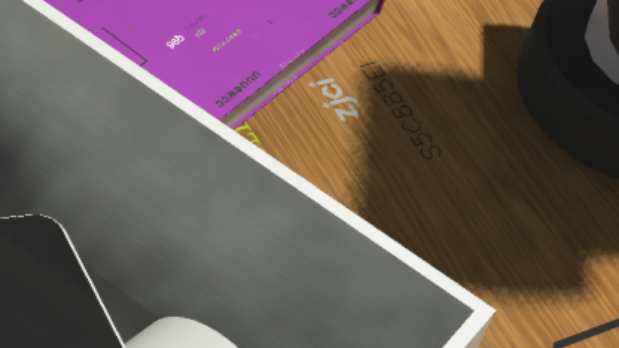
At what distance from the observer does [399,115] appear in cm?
86.7

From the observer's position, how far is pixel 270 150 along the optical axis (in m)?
0.836

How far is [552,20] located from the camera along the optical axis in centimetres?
87.8

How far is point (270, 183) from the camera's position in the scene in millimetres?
672

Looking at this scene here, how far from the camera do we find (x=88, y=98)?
706mm

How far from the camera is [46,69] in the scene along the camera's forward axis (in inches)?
27.97

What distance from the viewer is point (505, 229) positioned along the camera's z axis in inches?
32.92

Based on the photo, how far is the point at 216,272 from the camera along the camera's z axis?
72.1cm

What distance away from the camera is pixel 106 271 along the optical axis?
764 mm
